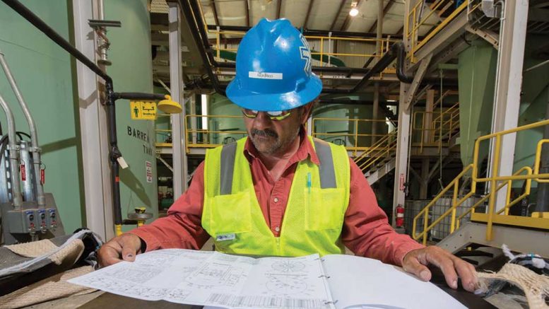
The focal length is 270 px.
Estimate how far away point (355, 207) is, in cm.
75.2
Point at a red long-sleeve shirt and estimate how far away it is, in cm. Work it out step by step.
Location: (274, 202)
Edge pixels: (132, 230), (420, 245)
Span in the image = sqrt((420 - 132)**2 + (245 - 230)**2) = 288 px
Actual span ~ 82.0 cm
Distance from the camera = focal length * actual span / span in the image = 270 * 82.0 / 288 = 76.9 cm
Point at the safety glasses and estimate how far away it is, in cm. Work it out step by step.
Location: (269, 114)
Edge pixels: (242, 113), (291, 114)
Span in the image = sqrt((291 - 242)**2 + (114 - 113)**2) = 49 px
Actual span ~ 13.1 cm
Distance from the camera = focal length * actual span / span in the image = 270 * 13.1 / 49 = 72.2 cm
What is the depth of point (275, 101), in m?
0.709
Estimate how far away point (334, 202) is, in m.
0.736
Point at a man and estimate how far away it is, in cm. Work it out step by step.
Location: (282, 177)
Edge pixels: (223, 146), (472, 288)
Span in the image = sqrt((472 - 223)**2 + (288 - 146)**2) = 287 px
Actual span ~ 79.5 cm
Distance from the camera = focal length * actual span / span in the image = 270 * 79.5 / 287 = 74.8 cm
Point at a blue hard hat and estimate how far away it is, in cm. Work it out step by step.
Location: (273, 68)
Edge pixels: (268, 111), (280, 19)
Span in the image = sqrt((280 - 268)**2 + (111 - 19)**2) = 93 px
Actual span ~ 24.9 cm
Distance from the camera = focal length * actual span / span in the image = 270 * 24.9 / 93 = 72.3 cm
